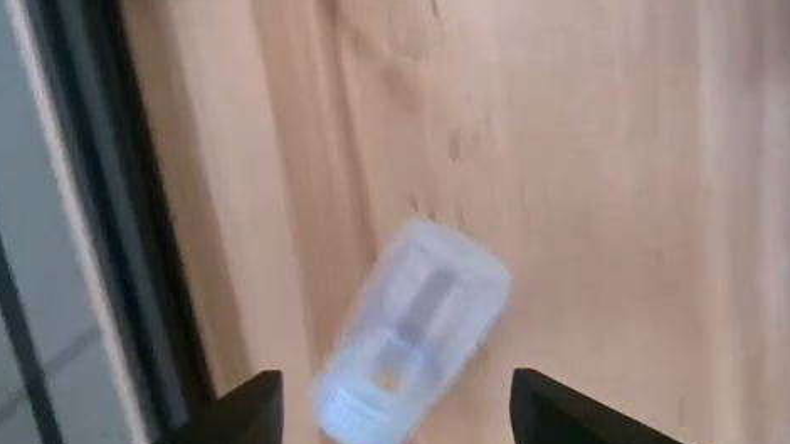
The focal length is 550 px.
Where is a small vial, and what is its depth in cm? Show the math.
Pixel: (437, 288)
Opposite edges: (339, 443), (469, 241)
Span in the image = √((469 - 339)² + (443 - 241)²) = 240 px
Physical span ≈ 6.9 cm
Distance from the camera = focal length · physical span / span in the image = 550 · 6.9 / 240 = 15.8 cm
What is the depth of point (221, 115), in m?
0.169
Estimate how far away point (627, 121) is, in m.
0.139
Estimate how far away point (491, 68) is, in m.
0.145
